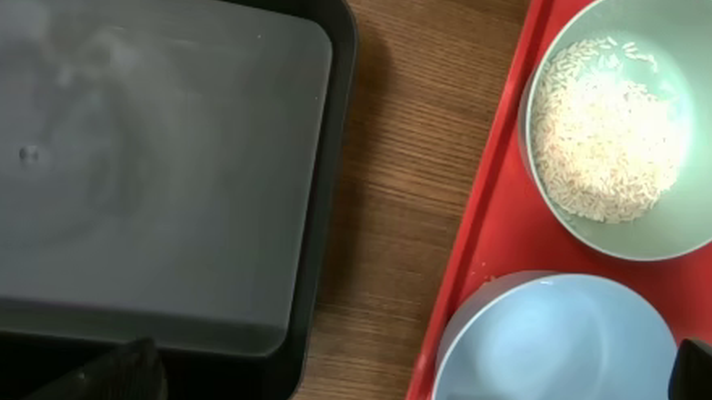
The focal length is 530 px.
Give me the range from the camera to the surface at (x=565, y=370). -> 0.273 meters
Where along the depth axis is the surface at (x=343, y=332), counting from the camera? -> 0.271 meters
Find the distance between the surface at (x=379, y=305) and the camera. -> 0.270 meters
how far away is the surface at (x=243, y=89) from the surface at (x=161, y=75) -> 0.036 meters
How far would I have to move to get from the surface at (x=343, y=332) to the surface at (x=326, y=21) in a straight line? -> 0.151 meters
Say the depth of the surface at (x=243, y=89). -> 0.249 meters
